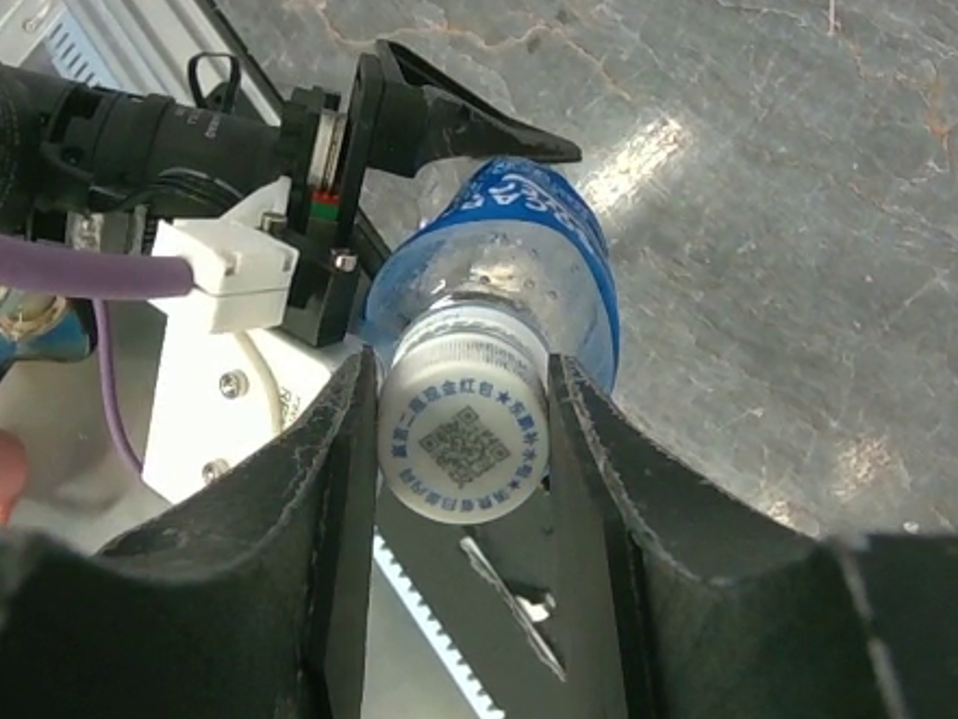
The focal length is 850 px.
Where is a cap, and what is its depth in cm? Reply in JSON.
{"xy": [463, 400], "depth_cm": 13.4}
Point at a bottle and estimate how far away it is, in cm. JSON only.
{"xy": [502, 285], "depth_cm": 15.8}
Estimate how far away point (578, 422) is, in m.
0.109
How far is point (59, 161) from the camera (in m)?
0.211
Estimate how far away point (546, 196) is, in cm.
18.8
